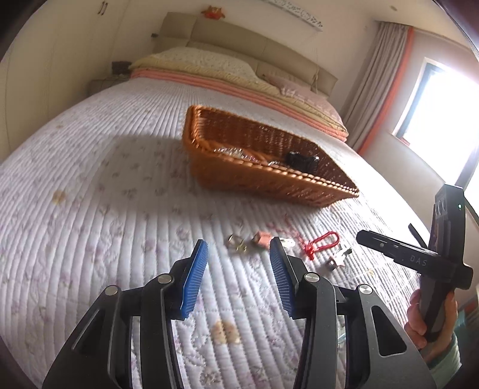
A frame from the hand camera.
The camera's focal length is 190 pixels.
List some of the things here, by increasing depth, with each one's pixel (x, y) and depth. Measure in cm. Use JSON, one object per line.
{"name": "brown wicker basket", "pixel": [212, 170], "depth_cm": 19.1}
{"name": "silver metal clip", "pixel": [337, 260], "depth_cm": 19.2}
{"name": "red cord loop", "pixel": [308, 248], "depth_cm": 20.1}
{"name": "beige pillow", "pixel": [186, 56], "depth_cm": 87.1}
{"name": "pink pillow", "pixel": [288, 88], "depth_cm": 110.2}

